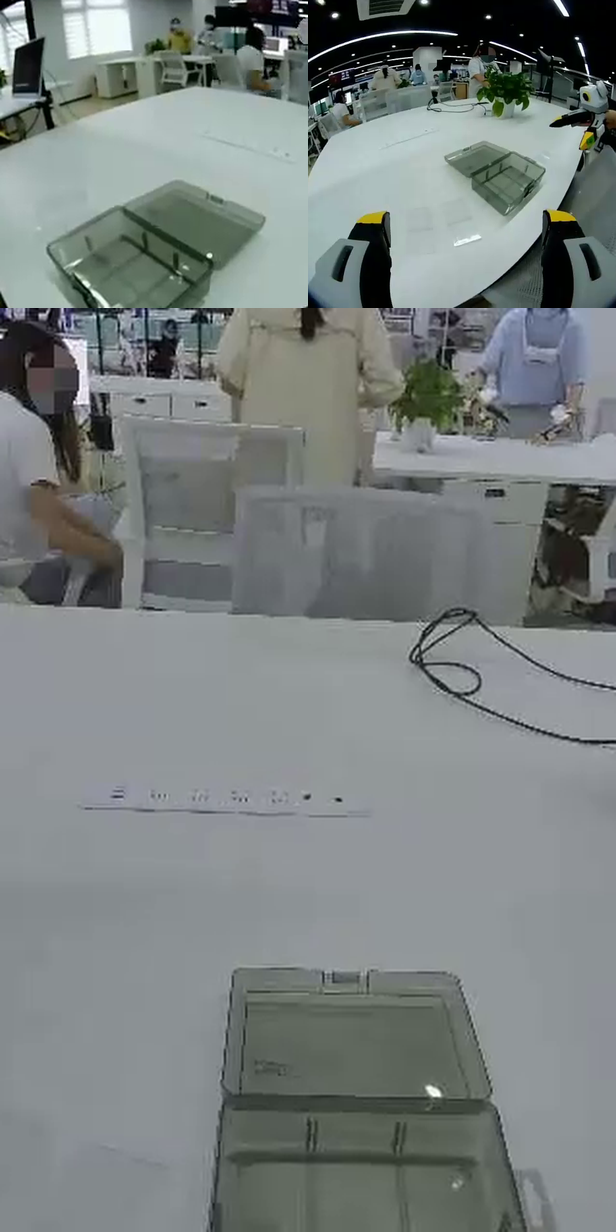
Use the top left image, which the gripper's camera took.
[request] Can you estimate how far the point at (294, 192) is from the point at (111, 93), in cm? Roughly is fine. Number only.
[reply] 478
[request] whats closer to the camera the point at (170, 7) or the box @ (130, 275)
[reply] box @ (130, 275)
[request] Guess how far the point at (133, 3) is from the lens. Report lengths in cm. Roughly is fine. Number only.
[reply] 532
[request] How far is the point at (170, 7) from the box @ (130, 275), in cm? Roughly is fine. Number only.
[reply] 690
